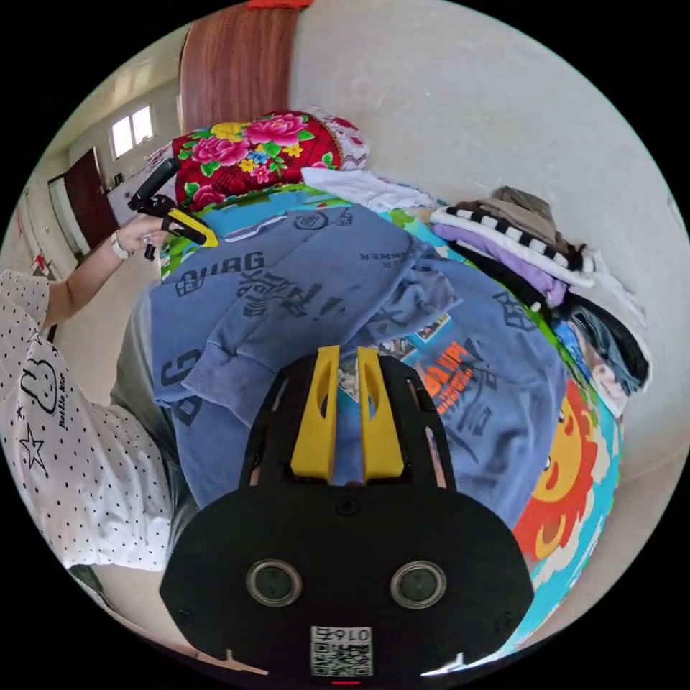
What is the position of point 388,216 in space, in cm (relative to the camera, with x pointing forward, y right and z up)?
(47.8, 11.1, 36.7)

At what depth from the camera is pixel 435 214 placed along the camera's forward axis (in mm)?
420

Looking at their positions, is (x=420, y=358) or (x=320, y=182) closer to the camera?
(x=420, y=358)

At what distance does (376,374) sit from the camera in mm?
95

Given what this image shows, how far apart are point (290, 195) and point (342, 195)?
0.169m

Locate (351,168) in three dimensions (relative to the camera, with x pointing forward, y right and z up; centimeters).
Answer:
(67.9, 1.4, 80.2)

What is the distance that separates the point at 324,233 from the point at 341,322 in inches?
9.18

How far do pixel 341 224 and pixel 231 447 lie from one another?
44.9 cm

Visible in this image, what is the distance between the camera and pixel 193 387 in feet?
0.655

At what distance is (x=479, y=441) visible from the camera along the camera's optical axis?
0.635ft

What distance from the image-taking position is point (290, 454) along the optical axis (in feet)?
0.205

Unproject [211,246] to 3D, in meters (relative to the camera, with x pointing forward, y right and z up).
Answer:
(0.353, -0.301, 0.231)

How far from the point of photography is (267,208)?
46.5cm

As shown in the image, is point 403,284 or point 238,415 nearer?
point 238,415

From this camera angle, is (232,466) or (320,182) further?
(320,182)

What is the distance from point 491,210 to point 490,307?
0.268 meters

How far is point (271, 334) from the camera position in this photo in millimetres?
243

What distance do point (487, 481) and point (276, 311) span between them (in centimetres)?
33.9

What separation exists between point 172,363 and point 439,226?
62.0cm

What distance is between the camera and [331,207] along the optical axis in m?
0.488

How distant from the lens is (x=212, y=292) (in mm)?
289

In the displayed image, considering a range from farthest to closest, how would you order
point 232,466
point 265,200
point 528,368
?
point 265,200 > point 528,368 > point 232,466

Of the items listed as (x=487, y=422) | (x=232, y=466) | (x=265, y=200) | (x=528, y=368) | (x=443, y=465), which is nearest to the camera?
(x=443, y=465)
